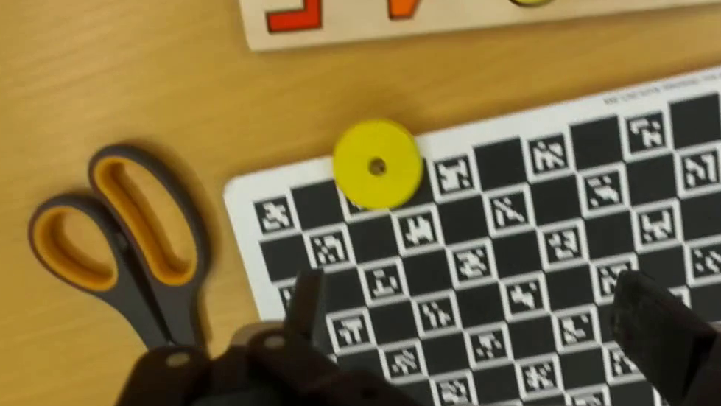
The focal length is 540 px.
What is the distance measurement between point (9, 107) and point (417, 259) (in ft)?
0.612

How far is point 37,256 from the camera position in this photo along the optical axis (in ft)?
0.787

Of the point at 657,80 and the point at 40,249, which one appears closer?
the point at 657,80

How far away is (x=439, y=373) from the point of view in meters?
0.248

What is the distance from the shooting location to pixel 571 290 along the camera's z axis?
0.776ft

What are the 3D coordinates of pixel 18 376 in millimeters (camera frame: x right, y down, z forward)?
(-170, 87, 271)

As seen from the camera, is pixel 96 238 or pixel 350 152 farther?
pixel 96 238

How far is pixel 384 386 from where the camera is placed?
3.67 inches

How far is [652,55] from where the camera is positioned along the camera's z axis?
0.215 metres

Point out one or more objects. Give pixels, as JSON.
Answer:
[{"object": "yellow ring", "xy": [356, 174]}]

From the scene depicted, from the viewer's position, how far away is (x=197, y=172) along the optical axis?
0.237m

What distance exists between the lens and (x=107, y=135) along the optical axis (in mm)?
235

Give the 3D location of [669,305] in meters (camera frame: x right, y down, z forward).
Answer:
(0.077, 0.025, 0.132)

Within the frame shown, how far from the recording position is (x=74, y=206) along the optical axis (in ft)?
0.767

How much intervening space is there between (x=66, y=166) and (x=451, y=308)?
0.595 ft

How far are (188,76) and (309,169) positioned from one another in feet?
0.206

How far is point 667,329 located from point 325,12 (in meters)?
0.157
